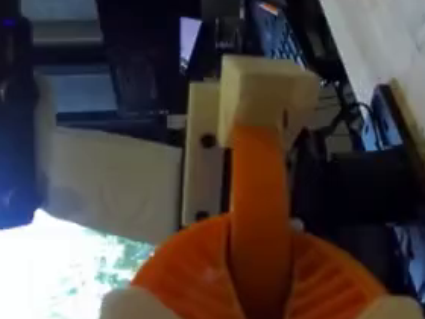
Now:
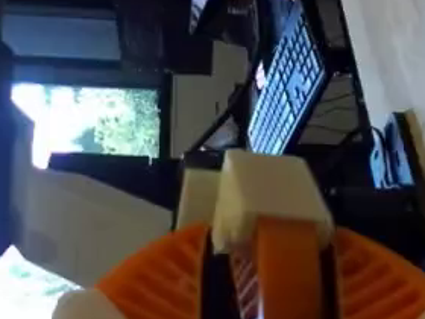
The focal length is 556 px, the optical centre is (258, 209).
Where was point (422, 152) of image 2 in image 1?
[407, 113]
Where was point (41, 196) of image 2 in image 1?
[66, 153]
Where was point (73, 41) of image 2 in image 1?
[69, 97]
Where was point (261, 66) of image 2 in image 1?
hidden
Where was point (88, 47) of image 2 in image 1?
[84, 101]
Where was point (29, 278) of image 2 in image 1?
out of view
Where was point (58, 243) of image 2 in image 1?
[81, 193]
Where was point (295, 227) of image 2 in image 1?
moved
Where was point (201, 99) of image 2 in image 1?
hidden
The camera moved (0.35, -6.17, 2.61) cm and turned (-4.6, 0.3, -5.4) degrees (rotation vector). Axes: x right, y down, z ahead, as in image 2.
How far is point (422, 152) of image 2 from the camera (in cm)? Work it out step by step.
Same point in image 1: (407, 113)
Lens distortion: small
Without the rotation = (407, 113) rotated by (4.6, -0.3, 5.4) degrees = (417, 81)
Parallax in y = 81 - 152 = -71 px
Pixels from centre = 81 - 209 = -128 px
Depth = (focal length × move down - pixels from centre × move ahead) / parallax = (556 × (-6.17) - (-128) × 2.61) / (-71) = (-3430.52 - (-334.08)) / (-71) = -3096.44 / (-71) = 43.6 cm
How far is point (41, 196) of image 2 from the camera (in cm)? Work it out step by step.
Same point in image 1: (66, 153)
Lens distortion: small
Without the rotation = (66, 153) rotated by (4.6, -0.3, 5.4) degrees = (69, 89)
Parallax in y = 89 - 196 = -107 px
Pixels from centre = 89 - 209 = -120 px
Depth = (focal length × move down - pixels from centre × move ahead) / parallax = (556 × (-6.17) - (-120) × 2.61) / (-107) = (-3430.52 - (-313.2)) / (-107) = -3117.32 / (-107) = 29.1 cm
